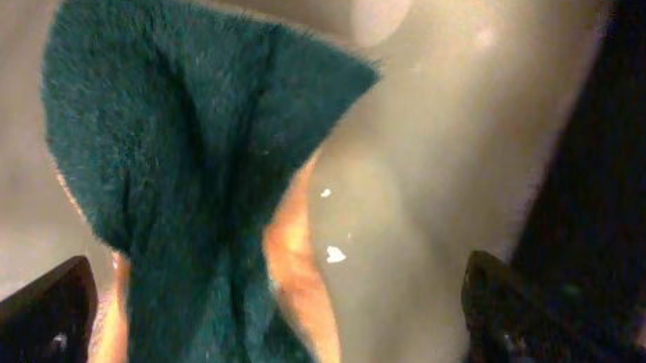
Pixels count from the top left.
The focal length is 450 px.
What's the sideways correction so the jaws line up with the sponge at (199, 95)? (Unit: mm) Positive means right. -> -15
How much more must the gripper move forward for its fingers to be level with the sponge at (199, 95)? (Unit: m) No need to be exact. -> 0.01
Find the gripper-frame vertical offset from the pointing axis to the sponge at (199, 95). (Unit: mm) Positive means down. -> -38
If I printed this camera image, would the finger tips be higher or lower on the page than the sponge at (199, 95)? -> lower
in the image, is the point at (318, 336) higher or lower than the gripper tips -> lower
